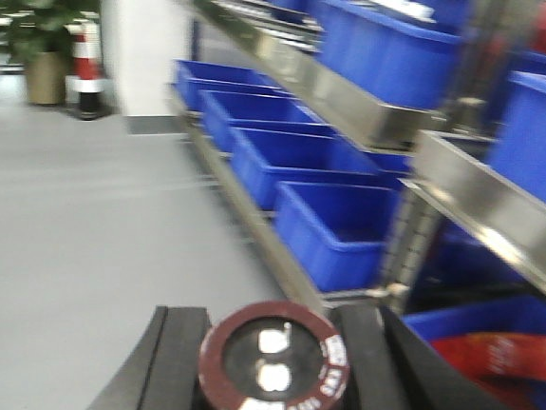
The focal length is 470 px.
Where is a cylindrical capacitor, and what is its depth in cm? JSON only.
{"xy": [274, 370], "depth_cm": 9.7}
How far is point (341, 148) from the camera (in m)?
1.795
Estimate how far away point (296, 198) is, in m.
1.314
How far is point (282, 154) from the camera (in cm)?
178.0
